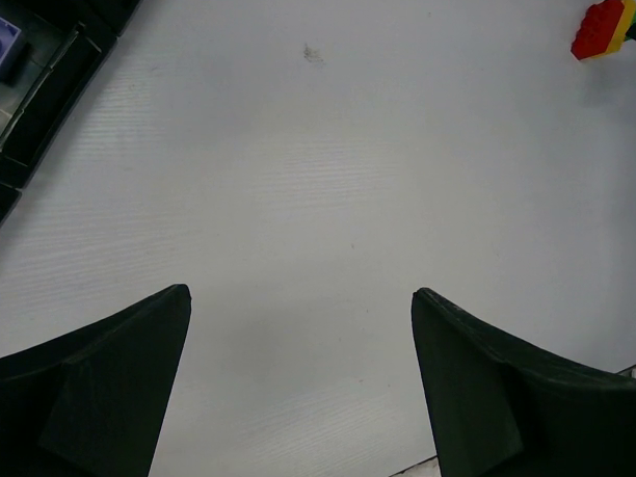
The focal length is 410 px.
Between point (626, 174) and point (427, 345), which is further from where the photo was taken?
point (626, 174)

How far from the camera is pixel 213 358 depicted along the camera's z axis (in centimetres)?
34.5

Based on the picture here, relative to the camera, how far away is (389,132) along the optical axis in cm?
40.0

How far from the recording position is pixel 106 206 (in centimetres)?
30.3

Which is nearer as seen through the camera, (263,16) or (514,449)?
(514,449)

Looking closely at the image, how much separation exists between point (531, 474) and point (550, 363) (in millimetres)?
22

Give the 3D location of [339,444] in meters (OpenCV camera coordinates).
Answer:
(0.022, 0.209, 0.405)

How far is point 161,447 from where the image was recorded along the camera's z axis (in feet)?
1.090

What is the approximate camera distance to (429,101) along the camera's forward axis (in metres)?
0.417

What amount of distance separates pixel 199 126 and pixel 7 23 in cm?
13.0

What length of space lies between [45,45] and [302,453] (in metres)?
0.399

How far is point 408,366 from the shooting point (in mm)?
434

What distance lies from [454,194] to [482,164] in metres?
0.052

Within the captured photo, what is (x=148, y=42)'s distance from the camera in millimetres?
306

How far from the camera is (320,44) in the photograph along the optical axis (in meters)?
0.364

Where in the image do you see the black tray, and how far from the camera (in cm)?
[47,91], 25.2 cm

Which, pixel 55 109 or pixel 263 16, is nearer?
pixel 55 109

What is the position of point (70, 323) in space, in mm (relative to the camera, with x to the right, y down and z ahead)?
(-186, 64, 298)
